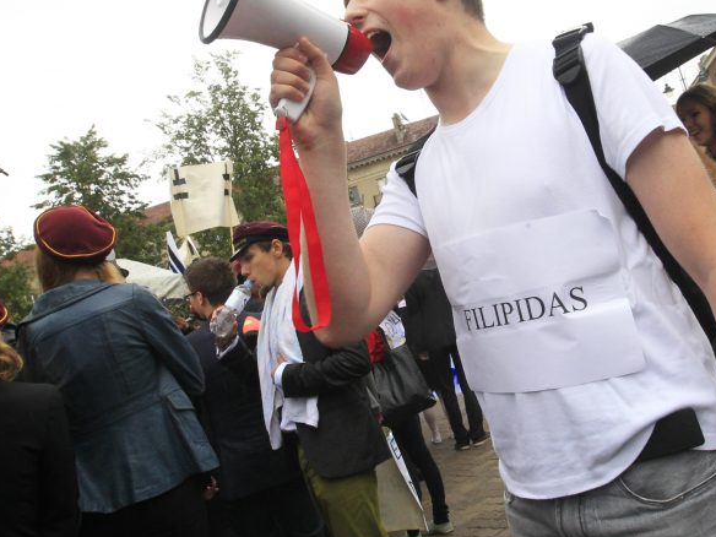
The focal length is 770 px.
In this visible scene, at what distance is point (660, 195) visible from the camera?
1.18m

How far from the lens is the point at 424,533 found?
5.21m

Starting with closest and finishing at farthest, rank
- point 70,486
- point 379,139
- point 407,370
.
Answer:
point 70,486 → point 407,370 → point 379,139

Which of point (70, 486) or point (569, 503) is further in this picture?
point (70, 486)

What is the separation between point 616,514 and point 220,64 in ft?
103

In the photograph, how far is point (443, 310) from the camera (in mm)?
6760

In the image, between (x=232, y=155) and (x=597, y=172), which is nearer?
(x=597, y=172)

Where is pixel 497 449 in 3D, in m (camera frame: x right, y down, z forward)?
(0.26, 0.34, 1.43)

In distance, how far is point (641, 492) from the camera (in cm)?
118

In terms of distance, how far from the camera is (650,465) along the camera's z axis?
3.86ft

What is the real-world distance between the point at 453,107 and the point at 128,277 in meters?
7.94

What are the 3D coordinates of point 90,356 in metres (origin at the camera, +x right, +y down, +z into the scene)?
(-1.02, 0.34, 3.03)

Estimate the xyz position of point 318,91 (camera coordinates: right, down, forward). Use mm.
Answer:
(-69, -311, 1354)

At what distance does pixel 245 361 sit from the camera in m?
3.70

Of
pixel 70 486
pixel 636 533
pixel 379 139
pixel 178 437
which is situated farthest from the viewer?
pixel 379 139

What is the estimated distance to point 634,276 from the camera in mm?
1250

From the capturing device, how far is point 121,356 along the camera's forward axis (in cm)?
308

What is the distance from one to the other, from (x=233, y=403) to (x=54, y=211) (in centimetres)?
122

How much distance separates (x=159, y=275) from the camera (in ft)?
31.5

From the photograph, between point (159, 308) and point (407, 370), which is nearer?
point (159, 308)

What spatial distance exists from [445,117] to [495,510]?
4.25 meters

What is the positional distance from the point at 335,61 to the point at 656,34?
282 centimetres

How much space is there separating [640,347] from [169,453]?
2.27 m
